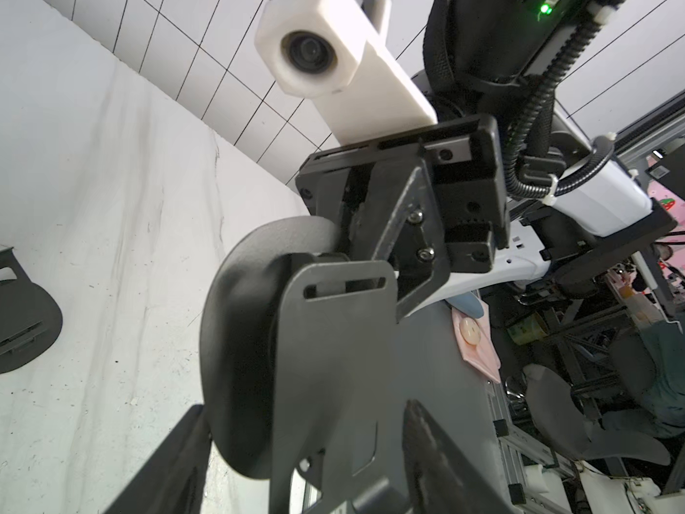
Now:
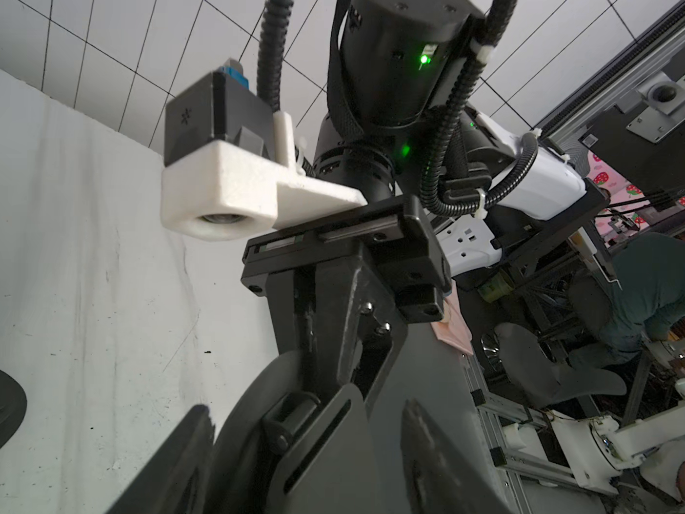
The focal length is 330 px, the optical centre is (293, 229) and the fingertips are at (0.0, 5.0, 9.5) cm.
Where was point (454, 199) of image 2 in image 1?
[528, 178]
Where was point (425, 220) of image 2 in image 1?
[497, 152]
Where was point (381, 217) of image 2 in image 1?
[452, 136]
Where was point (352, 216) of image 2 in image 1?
[421, 132]
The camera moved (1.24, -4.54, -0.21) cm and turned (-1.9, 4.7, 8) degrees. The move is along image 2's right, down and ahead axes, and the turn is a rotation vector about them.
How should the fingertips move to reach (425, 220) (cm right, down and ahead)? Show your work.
Same point in image 1: (497, 152)
Lens distortion: small
With the camera's turn undone = (497, 152) rotated by (1.9, -4.7, -8) degrees = (450, 119)
Disparity in y = 119 - 220 = -101 px
Pixels from centre = 119 - 229 = -110 px
Depth = (focal length · move down - pixels from centre · move ahead) / disparity = (330 · (-4.54) - (-110) · (-0.21)) / (-101) = (-1498.2 - 23.1) / (-101) = -1521.3 / (-101) = 15.1 cm
Right of the camera = (x - centre x) · depth / focal length = (425 - 293) · 15.1 / 330 = 6.0 cm
Down from the camera = (y - centre y) · depth / focal length = (220 - 229) · 15.1 / 330 = -0.4 cm
From the fingertips = (right, down, depth) - fingertips = (6.0, -0.4, 15.1) - (0.0, 5.0, 9.5) = (6.0, -5.4, 5.6) cm
If I closed now, would that point be between the fingertips? no
